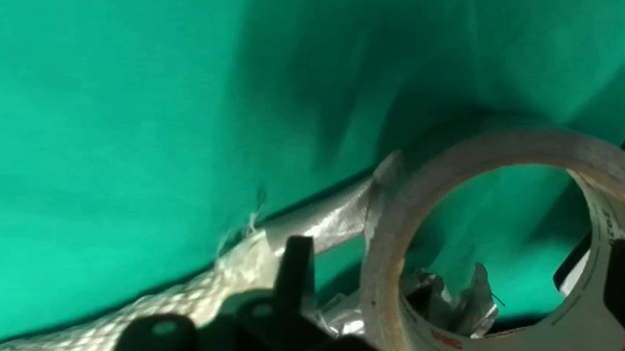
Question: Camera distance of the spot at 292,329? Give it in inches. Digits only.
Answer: 4.3

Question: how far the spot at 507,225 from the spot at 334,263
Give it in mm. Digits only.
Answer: 76

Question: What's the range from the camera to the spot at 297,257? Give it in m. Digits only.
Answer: 0.141

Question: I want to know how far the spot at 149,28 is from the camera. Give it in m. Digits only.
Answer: 0.165

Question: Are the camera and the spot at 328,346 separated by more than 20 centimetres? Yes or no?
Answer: no

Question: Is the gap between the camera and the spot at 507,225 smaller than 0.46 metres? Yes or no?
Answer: yes

